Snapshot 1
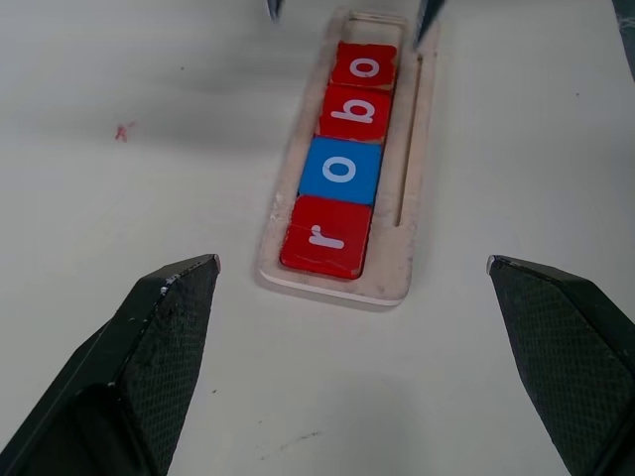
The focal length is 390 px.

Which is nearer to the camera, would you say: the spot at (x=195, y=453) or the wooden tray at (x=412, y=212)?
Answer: the spot at (x=195, y=453)
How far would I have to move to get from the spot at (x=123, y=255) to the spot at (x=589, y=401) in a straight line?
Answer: 15.3 centimeters
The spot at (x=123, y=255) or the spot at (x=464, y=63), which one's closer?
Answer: the spot at (x=123, y=255)
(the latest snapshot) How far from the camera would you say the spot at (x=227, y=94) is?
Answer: 19.1 centimeters
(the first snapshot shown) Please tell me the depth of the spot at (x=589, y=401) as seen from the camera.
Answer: 6.5 centimeters
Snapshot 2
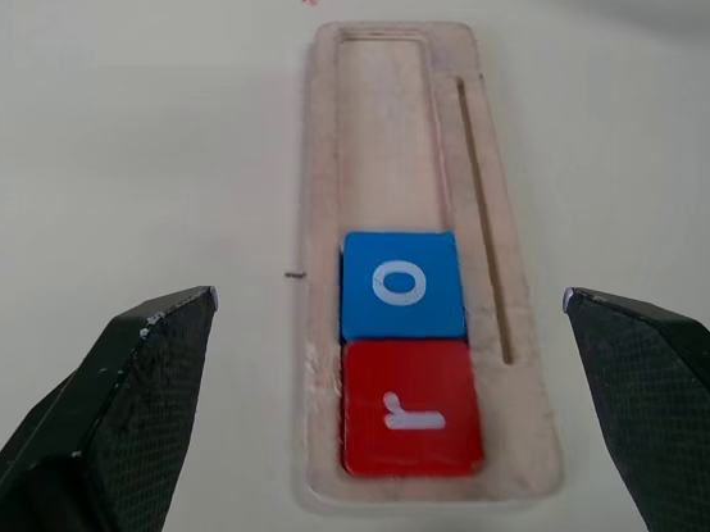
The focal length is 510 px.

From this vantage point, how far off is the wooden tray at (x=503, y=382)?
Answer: 12.2 centimeters
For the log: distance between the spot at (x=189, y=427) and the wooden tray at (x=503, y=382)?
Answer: 7.4 centimeters
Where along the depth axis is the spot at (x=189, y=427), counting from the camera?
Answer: 8.5 centimeters
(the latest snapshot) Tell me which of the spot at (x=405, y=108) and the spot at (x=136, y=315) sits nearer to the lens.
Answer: the spot at (x=136, y=315)
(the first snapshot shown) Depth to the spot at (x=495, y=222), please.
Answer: 16.2 centimeters
